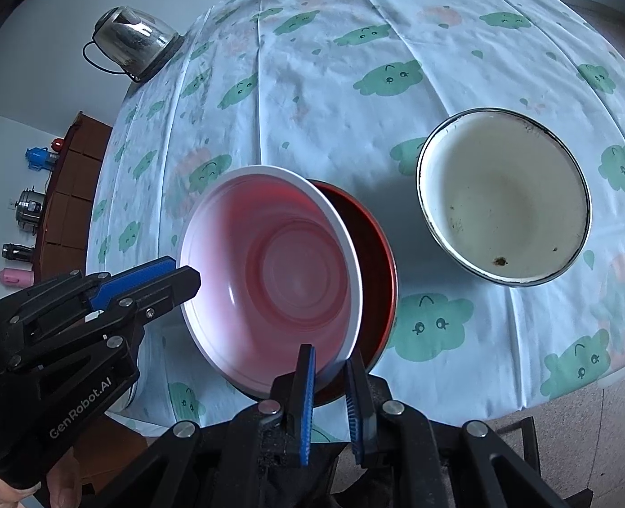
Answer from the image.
Work out which of the red bowl at (373, 282) and the cream enamel bowl at (504, 197) is closer to the camera.
the red bowl

Estimate the distance from the camera to the surface at (546, 314).
about 128 millimetres

Tell me how far it is between the cream enamel bowl at (504, 197) and the red bowl at (373, 282).
about 120 millimetres

Which of the surface at (297, 75) and the surface at (422, 66) is at the front, depth-wise?
the surface at (422, 66)

Checking: how far is the surface at (125, 358) from my camera right now?
about 77 millimetres

Camera distance of the surface at (334, 423)?
about 174 millimetres

